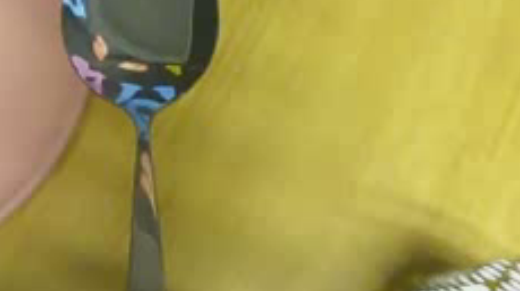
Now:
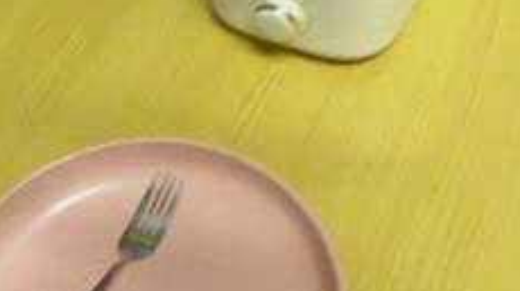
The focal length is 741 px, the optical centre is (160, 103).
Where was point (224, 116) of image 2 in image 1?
out of view
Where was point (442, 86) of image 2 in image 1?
out of view
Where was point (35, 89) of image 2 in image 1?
out of view
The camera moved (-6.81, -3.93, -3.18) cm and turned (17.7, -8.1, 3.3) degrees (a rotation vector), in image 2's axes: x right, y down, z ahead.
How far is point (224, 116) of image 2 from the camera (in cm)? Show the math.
Same point in image 1: out of view, so can't triangulate
Estimated depth ~ 44.0 cm
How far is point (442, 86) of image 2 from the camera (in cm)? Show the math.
Same point in image 1: out of view, so can't triangulate
Estimated depth ~ 42.6 cm
